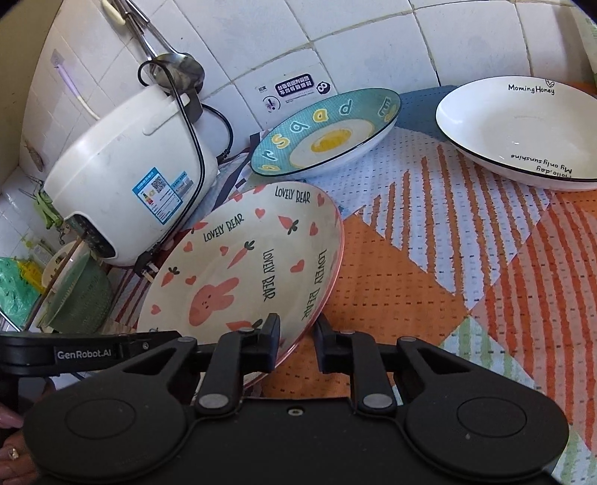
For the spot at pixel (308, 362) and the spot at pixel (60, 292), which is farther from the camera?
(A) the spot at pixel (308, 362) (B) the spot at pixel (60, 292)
(B) the spot at pixel (60, 292)
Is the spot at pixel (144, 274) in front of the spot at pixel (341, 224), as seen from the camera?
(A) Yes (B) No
(B) No
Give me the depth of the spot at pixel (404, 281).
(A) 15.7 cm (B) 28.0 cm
(A) 15.7 cm
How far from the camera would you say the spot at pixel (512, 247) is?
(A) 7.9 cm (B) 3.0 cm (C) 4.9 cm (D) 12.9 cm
(D) 12.9 cm
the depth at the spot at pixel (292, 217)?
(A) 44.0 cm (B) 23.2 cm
(B) 23.2 cm
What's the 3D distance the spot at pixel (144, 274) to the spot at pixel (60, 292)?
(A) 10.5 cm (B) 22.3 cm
(B) 22.3 cm
